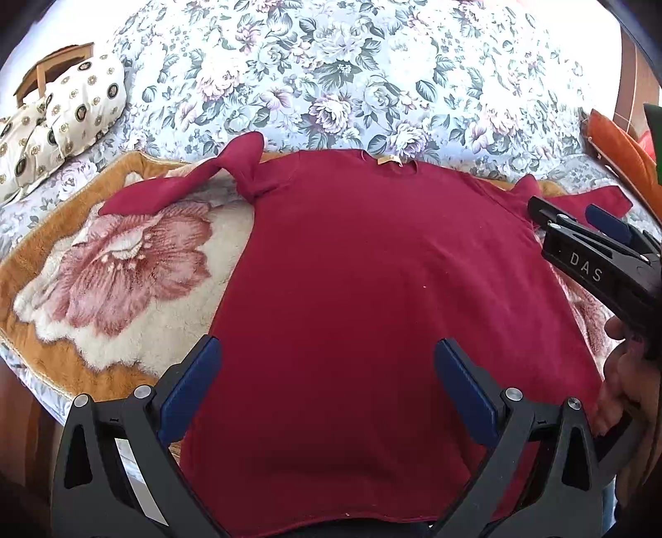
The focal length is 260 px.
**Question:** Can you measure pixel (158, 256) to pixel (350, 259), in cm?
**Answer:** 19.6 cm

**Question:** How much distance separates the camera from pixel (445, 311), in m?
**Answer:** 0.181 m

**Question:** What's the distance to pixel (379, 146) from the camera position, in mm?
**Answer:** 436 mm

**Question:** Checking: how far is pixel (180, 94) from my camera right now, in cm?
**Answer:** 38.2 cm

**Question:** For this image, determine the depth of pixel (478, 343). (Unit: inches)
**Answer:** 6.4 in

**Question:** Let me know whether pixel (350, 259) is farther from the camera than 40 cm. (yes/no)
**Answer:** No

